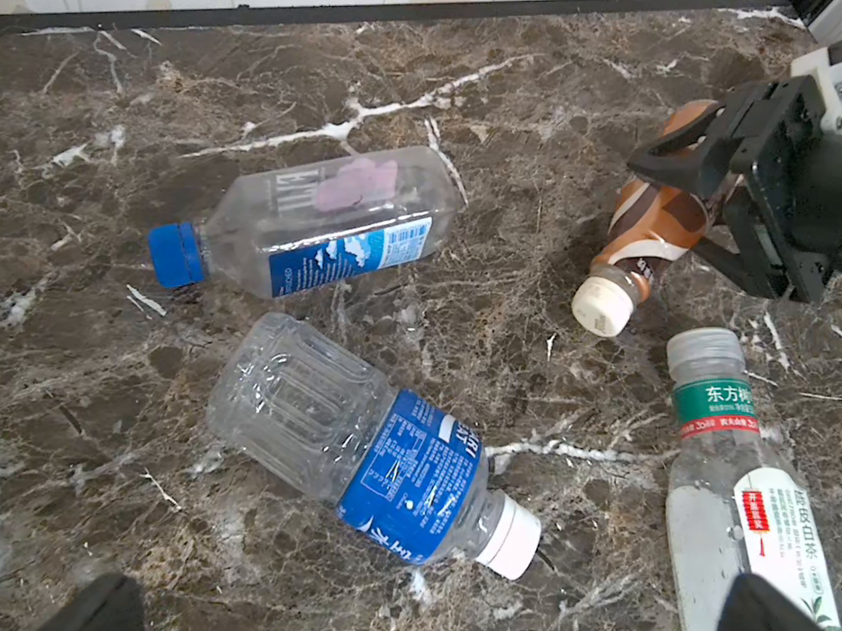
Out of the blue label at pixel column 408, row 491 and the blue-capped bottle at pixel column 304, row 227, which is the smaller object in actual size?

The blue label

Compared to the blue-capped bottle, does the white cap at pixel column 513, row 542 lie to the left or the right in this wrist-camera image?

Right

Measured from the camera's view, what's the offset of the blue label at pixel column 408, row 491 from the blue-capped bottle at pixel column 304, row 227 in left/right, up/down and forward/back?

Right: 55 mm, then down: 110 mm, then back: 51 mm

